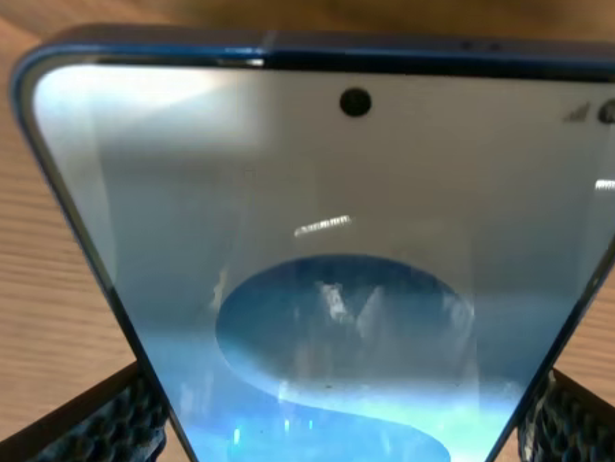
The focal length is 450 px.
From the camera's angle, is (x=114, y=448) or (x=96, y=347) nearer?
(x=114, y=448)

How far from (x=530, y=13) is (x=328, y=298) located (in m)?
0.095

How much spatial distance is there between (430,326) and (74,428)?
0.194 feet

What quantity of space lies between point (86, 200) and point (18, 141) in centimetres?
8.6

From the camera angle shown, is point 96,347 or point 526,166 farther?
point 96,347

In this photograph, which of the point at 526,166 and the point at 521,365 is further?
the point at 521,365

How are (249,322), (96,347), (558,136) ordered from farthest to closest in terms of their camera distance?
(96,347), (249,322), (558,136)

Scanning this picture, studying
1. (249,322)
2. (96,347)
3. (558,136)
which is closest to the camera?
(558,136)

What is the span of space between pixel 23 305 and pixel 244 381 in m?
0.098

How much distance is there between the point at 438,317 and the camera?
0.233 feet

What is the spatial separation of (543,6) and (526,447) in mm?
108

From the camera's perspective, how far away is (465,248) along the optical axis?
0.063 m

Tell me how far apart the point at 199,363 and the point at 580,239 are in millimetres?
67

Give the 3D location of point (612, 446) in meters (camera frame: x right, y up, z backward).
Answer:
(0.048, -0.034, -0.065)

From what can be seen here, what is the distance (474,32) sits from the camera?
0.368 feet

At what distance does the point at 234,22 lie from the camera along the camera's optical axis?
11.7 centimetres

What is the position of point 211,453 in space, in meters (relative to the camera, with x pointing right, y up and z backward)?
(-0.021, -0.049, -0.099)

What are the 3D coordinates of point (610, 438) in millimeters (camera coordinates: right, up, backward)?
(48, -33, -65)

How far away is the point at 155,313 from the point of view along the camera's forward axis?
0.250ft

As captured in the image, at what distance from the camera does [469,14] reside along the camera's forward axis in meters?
0.111

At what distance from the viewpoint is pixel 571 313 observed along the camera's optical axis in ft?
0.222

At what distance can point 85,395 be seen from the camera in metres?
0.080

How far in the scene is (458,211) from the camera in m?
0.059
